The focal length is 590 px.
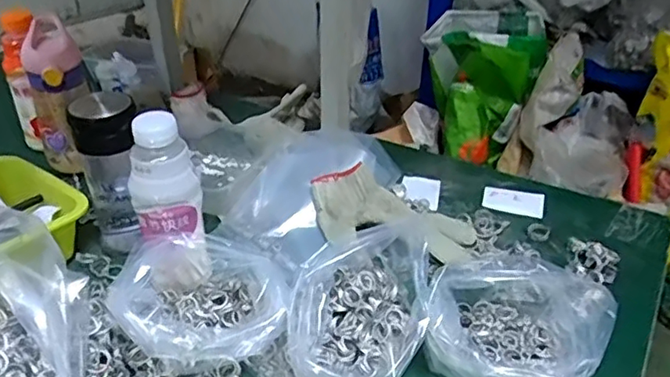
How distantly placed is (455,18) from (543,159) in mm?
557

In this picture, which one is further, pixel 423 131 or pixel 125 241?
pixel 423 131

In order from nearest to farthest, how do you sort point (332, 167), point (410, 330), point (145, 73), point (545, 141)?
1. point (410, 330)
2. point (332, 167)
3. point (145, 73)
4. point (545, 141)

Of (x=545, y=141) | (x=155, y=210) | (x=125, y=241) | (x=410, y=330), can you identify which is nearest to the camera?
(x=410, y=330)

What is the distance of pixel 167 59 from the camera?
0.95 meters

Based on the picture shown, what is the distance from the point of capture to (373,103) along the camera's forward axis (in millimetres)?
2355

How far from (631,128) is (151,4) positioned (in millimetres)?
1352

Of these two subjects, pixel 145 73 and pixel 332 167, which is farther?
pixel 145 73

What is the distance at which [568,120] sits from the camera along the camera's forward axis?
1.72 metres

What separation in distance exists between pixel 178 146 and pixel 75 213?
172mm

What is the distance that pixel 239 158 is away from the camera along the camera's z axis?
0.84 metres

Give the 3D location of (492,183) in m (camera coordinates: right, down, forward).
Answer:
(0.216, -0.007, 0.812)

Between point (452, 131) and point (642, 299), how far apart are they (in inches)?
45.50

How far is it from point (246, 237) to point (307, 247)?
73mm

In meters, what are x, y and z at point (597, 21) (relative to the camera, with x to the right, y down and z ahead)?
(0.756, -0.481, 1.703)

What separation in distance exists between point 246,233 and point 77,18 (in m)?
1.98

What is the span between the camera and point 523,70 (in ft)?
5.17

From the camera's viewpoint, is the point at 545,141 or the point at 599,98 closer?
the point at 545,141

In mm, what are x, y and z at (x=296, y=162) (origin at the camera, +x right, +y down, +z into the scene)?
(-49, -33, 743)

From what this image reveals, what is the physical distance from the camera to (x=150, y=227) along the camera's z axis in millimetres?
582

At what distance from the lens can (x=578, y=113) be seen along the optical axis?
1710 millimetres

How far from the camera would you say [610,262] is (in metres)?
0.65

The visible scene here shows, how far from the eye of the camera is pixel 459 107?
1709 millimetres
